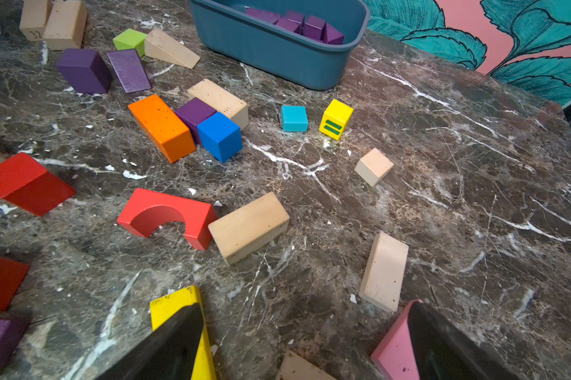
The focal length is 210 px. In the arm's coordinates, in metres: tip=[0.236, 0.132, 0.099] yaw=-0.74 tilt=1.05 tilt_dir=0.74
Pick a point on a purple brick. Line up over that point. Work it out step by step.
Purple brick: pixel (125, 62)
Going straight down, the gripper lands at: (284, 329)
Gap right in the picture ≈ -0.201 m
Gap up in the picture ≈ 0.244 m
Picture right, in the arm's axes = (cos(yaw), sin(yaw)) = (cos(-0.74), sin(-0.74)) = (0.738, -0.674)
Picture up, in the arm's axes = (-sin(yaw), cos(yaw)) = (0.674, 0.738)
Move = gap right * picture right + gap up * picture up = -0.201 * (0.738, -0.674) + 0.244 * (0.674, 0.738) = (0.016, 0.316) m
Goal = tip + move = (0.236, 0.132) + (0.016, 0.316) = (0.252, 0.448) m
Distance to move = sqrt(0.016^2 + 0.316^2) = 0.316 m
Lined up before moving (within 0.02 m)? 0.316 >= 0.02, so no
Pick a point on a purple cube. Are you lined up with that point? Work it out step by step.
Purple cube: pixel (83, 69)
Going straight down, the gripper lands at: (284, 329)
Gap right in the picture ≈ -0.227 m
Gap up in the picture ≈ 0.215 m
Picture right, in the arm's axes = (cos(yaw), sin(yaw)) = (cos(-0.74), sin(-0.74)) = (0.738, -0.674)
Picture up, in the arm's axes = (-sin(yaw), cos(yaw)) = (0.674, 0.738)
Move = gap right * picture right + gap up * picture up = -0.227 * (0.738, -0.674) + 0.215 * (0.674, 0.738) = (-0.023, 0.312) m
Goal = tip + move = (0.236, 0.132) + (-0.023, 0.312) = (0.213, 0.444) m
Distance to move = sqrt((-0.023)^2 + 0.312^2) = 0.313 m
Lined up (within 0.02 m)? 0.313 >= 0.02, so no
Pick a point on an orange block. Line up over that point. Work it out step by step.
Orange block: pixel (161, 124)
Going straight down, the gripper lands at: (284, 329)
Gap right in the picture ≈ -0.131 m
Gap up in the picture ≈ 0.155 m
Picture right, in the arm's axes = (cos(yaw), sin(yaw)) = (cos(-0.74), sin(-0.74)) = (0.738, -0.674)
Picture up, in the arm's axes = (-sin(yaw), cos(yaw)) = (0.674, 0.738)
Move = gap right * picture right + gap up * picture up = -0.131 * (0.738, -0.674) + 0.155 * (0.674, 0.738) = (0.008, 0.203) m
Goal = tip + move = (0.236, 0.132) + (0.008, 0.203) = (0.244, 0.335) m
Distance to move = sqrt(0.008^2 + 0.203^2) = 0.203 m
Lined up before moving (within 0.02 m)? 0.203 >= 0.02, so no
